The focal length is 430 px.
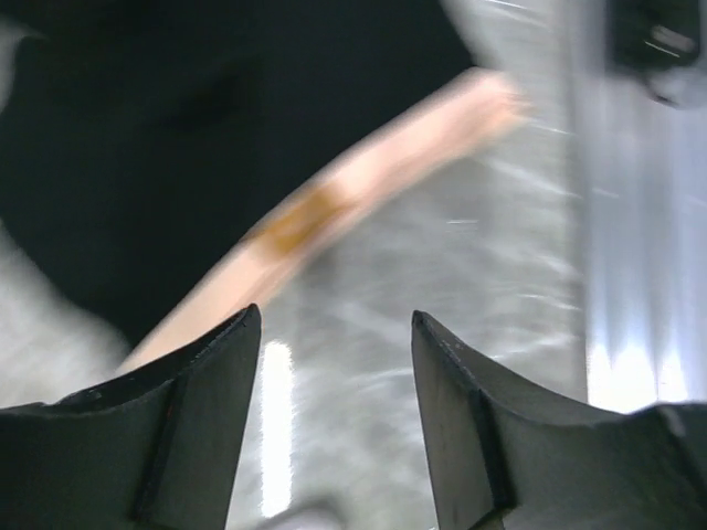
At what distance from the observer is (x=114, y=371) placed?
0.897ft

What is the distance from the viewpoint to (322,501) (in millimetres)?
272

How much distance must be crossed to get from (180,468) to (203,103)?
0.254 metres

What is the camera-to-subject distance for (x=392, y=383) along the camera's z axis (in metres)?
0.276

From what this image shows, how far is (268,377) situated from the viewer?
0.902 feet

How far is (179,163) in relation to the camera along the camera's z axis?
0.279m

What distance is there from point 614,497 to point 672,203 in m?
0.316

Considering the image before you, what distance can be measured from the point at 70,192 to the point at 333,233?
0.566ft

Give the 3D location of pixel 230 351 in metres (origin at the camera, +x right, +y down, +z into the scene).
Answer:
(-0.032, 0.022, 0.114)

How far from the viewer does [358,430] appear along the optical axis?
0.901 ft

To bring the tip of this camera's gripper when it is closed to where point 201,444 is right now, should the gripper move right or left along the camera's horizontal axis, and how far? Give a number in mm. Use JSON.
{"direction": "left", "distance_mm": 27}

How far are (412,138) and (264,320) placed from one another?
0.153m

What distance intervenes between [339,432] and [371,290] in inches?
3.63

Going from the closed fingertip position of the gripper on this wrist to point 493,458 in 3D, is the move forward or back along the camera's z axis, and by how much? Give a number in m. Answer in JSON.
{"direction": "back", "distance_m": 0.086}

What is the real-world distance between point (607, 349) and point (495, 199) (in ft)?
0.401

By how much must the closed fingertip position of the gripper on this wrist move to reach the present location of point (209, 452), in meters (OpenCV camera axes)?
(-0.027, 0.025, -0.050)

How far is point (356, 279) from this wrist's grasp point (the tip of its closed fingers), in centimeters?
13.1

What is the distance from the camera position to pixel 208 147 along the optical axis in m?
0.279

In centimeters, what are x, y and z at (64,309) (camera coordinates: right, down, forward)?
(-18.4, 2.7, 27.5)

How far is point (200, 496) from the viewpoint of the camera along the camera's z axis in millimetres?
94

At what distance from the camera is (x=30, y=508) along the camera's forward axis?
1.96 inches

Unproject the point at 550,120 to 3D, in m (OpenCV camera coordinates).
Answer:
(0.133, -0.098, 0.287)
